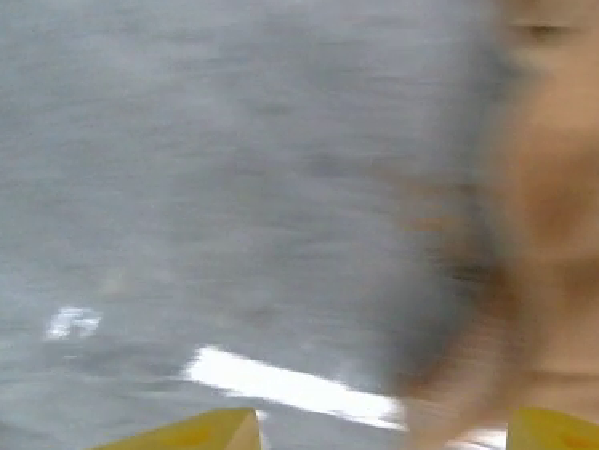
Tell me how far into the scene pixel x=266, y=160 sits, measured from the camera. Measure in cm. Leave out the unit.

13

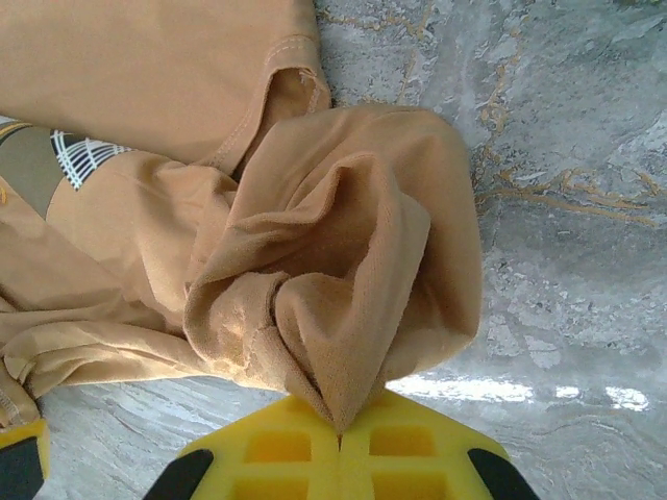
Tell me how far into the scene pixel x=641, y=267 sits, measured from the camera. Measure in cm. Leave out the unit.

15

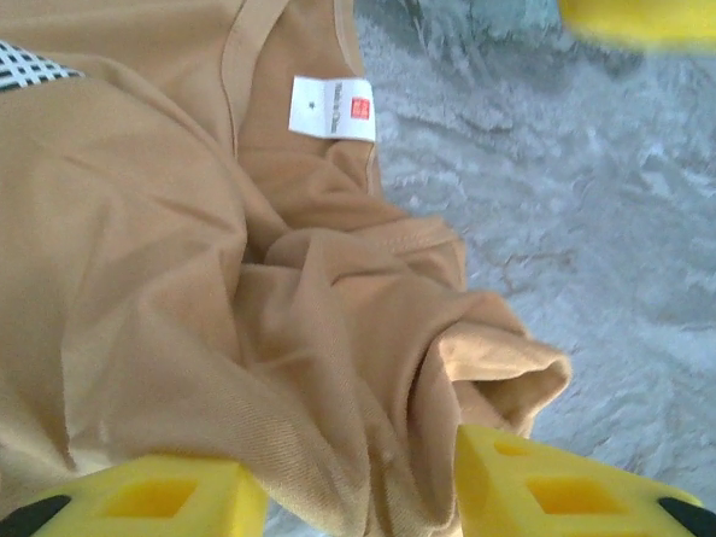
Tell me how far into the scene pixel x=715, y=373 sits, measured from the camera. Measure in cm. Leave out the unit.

31

